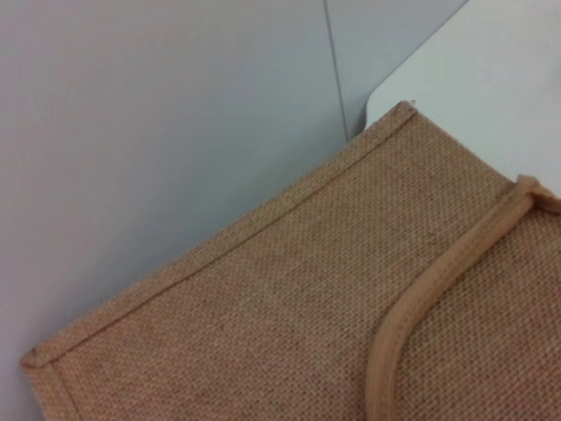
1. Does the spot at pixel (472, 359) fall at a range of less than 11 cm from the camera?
no
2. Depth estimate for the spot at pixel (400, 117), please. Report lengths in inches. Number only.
11.5
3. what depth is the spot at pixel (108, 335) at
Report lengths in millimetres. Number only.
249
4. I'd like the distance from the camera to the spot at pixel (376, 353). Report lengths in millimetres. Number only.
214
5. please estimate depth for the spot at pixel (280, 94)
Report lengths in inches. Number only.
13.2
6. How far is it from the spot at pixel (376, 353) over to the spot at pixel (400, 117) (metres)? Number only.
0.136
